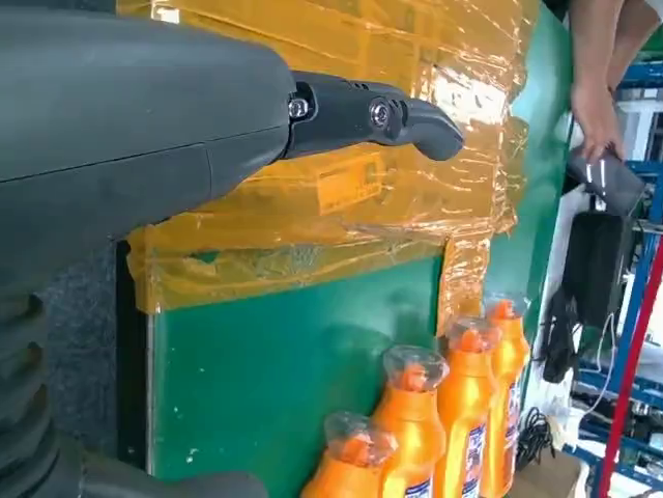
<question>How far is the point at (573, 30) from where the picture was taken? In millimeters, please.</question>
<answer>The point at (573, 30) is at a depth of 680 mm.</answer>
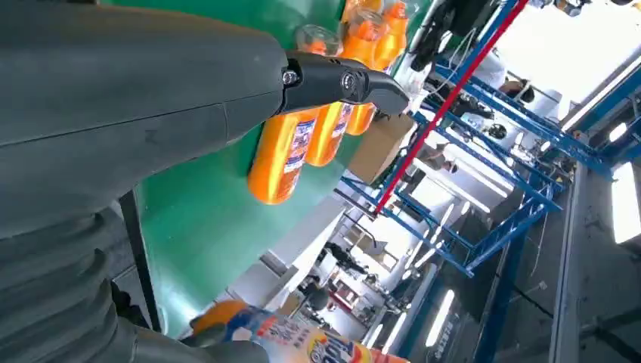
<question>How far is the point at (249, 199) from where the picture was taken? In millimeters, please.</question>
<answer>The point at (249, 199) is at a depth of 626 mm.</answer>
